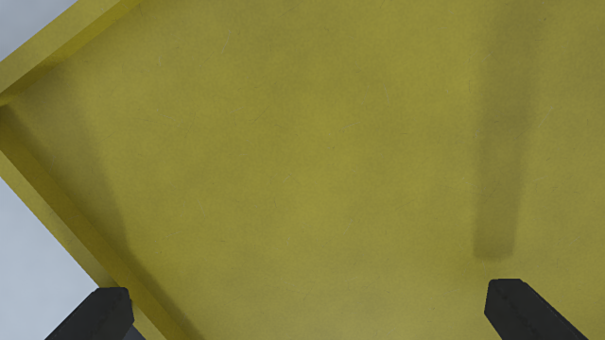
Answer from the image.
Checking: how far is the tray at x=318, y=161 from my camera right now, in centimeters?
10.1 cm
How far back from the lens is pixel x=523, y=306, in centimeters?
8.9 cm
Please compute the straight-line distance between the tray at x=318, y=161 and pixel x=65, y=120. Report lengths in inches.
2.8 in
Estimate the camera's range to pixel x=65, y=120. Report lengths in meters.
0.099 m
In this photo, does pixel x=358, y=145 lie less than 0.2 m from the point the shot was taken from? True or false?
True
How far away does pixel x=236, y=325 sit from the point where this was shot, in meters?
0.116 m
